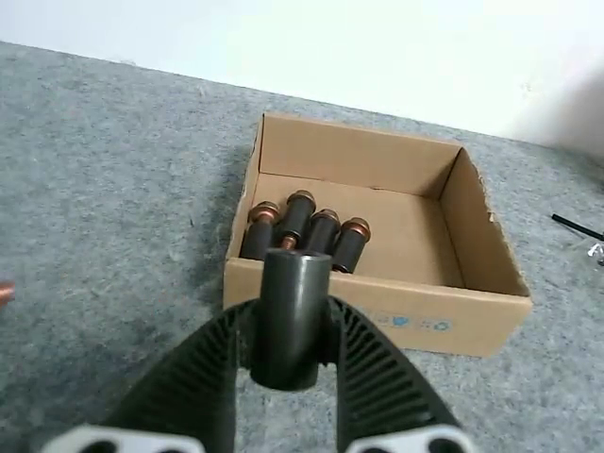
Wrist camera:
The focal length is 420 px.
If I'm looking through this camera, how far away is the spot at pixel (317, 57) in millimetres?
416 mm
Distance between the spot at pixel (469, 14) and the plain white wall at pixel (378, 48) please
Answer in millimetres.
84 mm
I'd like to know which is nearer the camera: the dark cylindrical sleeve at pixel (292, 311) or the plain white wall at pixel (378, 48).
the dark cylindrical sleeve
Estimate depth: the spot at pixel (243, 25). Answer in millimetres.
401 mm
